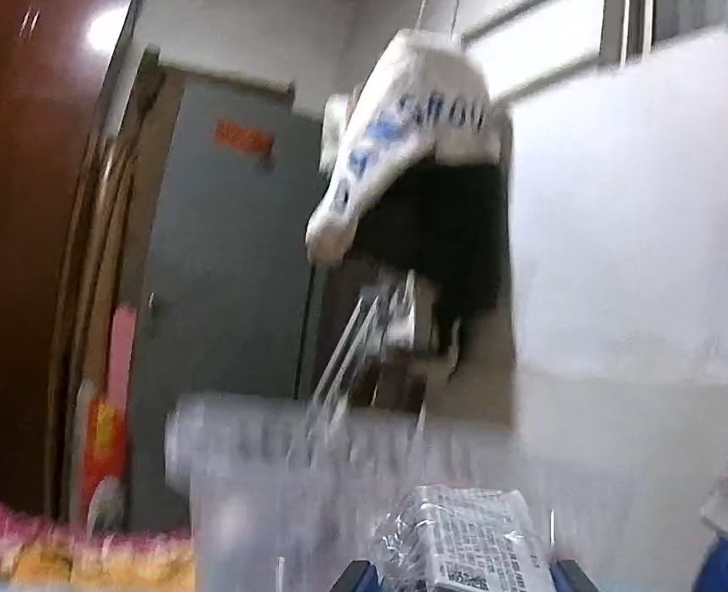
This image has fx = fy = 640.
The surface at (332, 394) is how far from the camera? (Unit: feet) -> 6.7
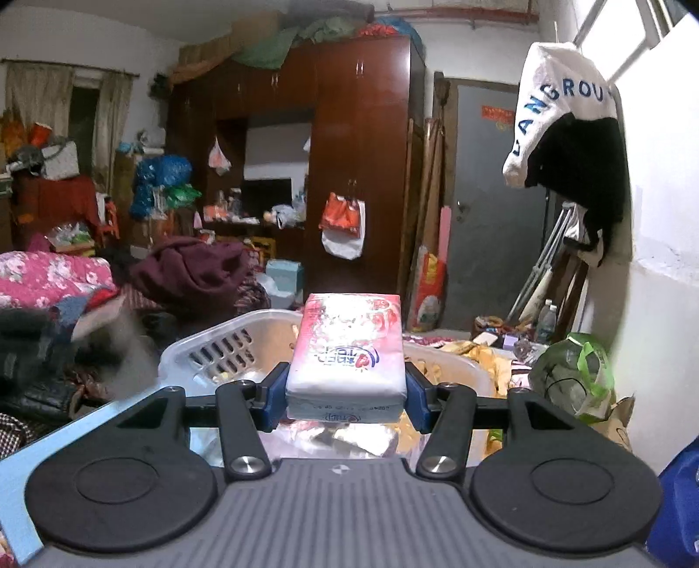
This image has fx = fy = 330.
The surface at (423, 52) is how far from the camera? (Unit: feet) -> 7.4
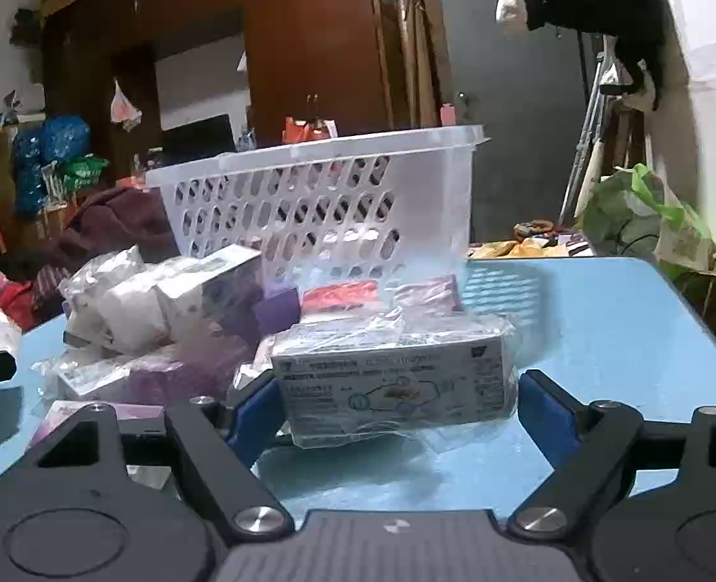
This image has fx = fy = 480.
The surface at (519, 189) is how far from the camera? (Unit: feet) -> 8.5
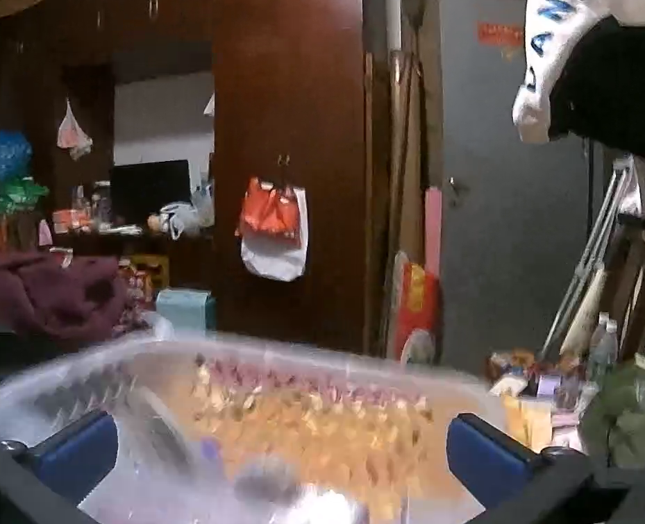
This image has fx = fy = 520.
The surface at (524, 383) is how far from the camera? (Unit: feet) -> 4.6
